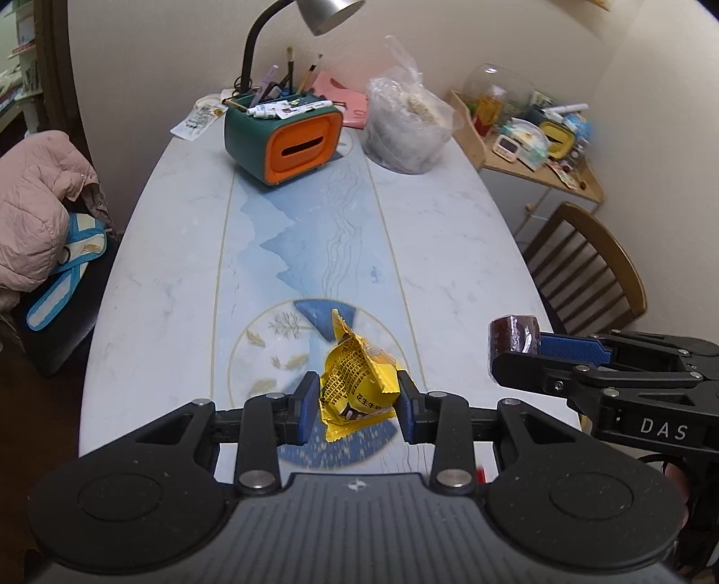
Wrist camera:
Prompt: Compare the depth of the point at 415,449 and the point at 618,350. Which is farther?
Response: point at 415,449

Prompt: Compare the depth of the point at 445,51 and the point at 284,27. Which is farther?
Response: point at 445,51

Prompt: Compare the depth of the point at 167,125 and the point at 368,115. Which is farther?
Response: point at 167,125

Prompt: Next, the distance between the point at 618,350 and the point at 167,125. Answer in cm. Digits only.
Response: 122.5

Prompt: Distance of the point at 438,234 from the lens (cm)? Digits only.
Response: 64.7

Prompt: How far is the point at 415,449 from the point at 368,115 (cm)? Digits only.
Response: 67.1

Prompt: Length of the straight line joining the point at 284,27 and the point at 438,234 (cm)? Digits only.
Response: 73.8

